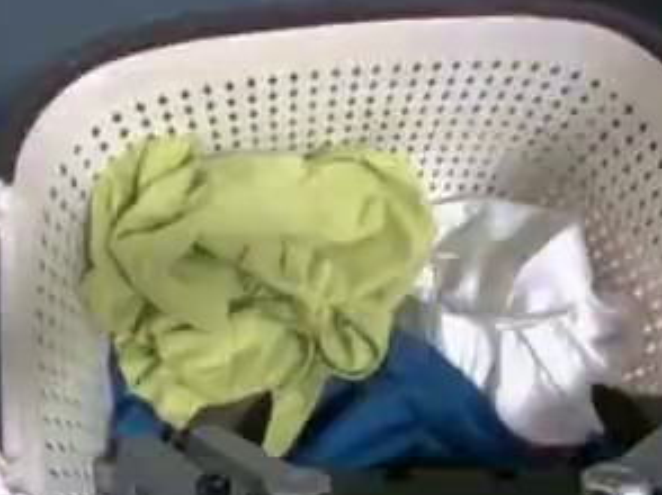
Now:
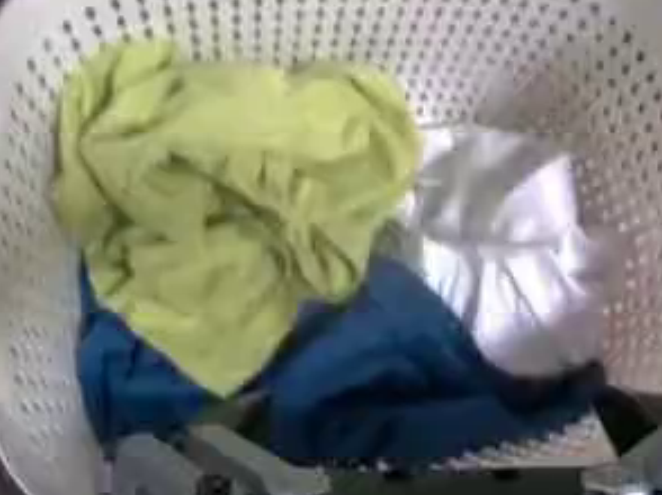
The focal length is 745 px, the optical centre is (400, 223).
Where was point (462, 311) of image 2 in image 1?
[484, 383]
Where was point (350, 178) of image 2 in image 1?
[367, 259]
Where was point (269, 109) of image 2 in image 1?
[286, 196]
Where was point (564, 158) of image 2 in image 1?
[575, 227]
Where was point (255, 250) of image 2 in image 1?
[278, 333]
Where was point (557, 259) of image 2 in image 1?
[574, 327]
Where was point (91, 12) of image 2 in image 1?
[117, 117]
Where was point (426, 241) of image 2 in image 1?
[445, 315]
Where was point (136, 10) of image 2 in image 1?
[159, 111]
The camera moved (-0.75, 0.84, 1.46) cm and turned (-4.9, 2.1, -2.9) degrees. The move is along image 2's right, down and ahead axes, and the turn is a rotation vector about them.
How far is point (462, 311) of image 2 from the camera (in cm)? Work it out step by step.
In image 1: (484, 383)
Lens distortion: small
Without the rotation = (484, 383) rotated by (4.9, -2.1, 2.9) degrees = (449, 320)
Shift in x = 449 - 462 = -13 px
Pixels from centre = 449 - 400 = 49 px
Depth = (focal length * move right - pixels from centre * move ahead) / shift = (745 * (-0.75) - 49 * 1.46) / (-13) = (-558.75 - 71.54) / (-13) = -630.29 / (-13) = 48.5 cm
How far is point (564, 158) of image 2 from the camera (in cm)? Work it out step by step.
In image 1: (575, 227)
Lens distortion: small
Without the rotation = (575, 227) rotated by (4.9, -2.1, 2.9) degrees = (548, 172)
Shift in x = 548 - 564 = -16 px
Pixels from centre = 548 - 400 = 148 px
Depth = (focal length * move right - pixels from centre * move ahead) / shift = (745 * (-0.75) - 148 * 1.46) / (-16) = (-558.75 - 216.08) / (-16) = -774.83 / (-16) = 48.4 cm
